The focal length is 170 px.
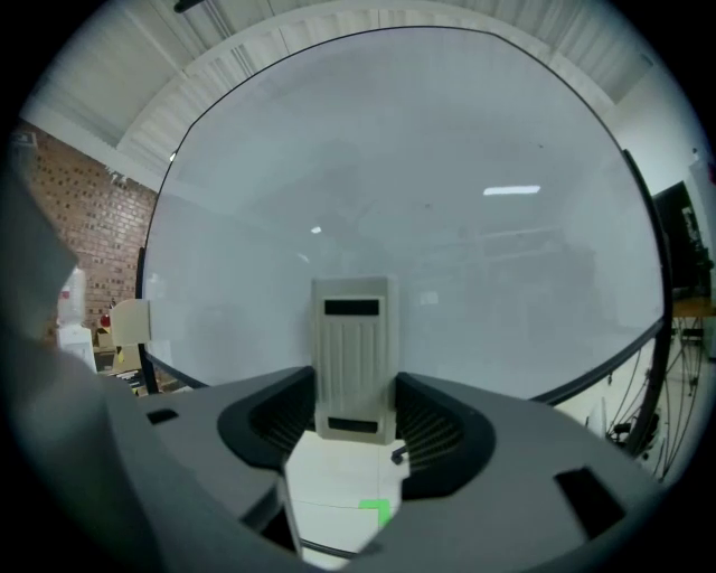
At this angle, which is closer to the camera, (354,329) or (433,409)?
(433,409)

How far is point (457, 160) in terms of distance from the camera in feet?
0.484

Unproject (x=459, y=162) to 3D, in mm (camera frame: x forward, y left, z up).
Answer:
(147, -117, 133)

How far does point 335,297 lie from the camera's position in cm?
9.0

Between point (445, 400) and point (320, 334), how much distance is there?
67mm

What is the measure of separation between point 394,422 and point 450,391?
0.046 m

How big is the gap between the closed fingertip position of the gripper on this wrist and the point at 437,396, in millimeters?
65

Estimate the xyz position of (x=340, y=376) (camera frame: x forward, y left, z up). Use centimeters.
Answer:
(8.3, 0.7, -5.0)

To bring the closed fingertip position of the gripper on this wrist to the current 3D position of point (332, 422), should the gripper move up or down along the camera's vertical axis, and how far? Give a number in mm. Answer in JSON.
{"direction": "down", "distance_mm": 29}

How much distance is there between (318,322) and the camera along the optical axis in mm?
89

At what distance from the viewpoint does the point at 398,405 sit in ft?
0.263

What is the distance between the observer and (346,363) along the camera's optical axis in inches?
3.27

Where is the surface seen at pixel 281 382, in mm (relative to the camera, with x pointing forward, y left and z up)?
(69, 34, -47)

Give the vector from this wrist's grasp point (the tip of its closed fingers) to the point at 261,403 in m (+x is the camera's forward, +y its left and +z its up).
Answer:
(-0.058, 0.027, 0.009)

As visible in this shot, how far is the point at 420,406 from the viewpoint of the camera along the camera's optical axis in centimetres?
6.3

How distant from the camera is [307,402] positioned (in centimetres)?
8.3

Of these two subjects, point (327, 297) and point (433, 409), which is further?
point (327, 297)

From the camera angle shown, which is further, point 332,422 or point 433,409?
point 332,422

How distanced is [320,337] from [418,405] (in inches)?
2.33

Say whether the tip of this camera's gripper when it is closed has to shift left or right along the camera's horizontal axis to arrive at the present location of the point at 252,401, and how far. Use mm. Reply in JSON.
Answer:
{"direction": "left", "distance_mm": 30}

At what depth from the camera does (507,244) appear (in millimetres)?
135

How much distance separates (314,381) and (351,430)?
3.8 centimetres

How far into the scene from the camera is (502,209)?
13.4 centimetres
